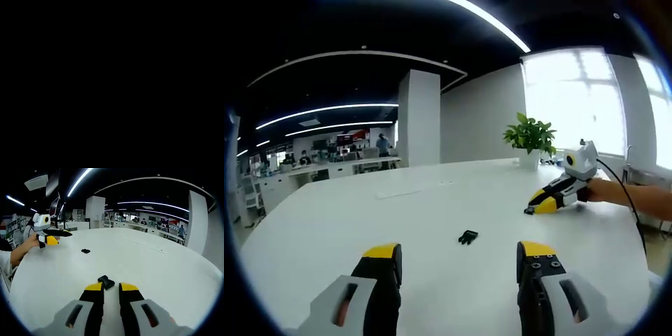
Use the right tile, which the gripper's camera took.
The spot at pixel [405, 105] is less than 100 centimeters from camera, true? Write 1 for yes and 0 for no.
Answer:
0
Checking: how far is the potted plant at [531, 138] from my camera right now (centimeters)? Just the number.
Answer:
81.5
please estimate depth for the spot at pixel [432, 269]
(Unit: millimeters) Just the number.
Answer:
151
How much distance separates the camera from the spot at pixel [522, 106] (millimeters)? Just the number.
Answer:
2187
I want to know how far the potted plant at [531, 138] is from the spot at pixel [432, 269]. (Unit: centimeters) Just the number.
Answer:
90.1
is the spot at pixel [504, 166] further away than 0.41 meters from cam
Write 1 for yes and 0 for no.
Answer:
1
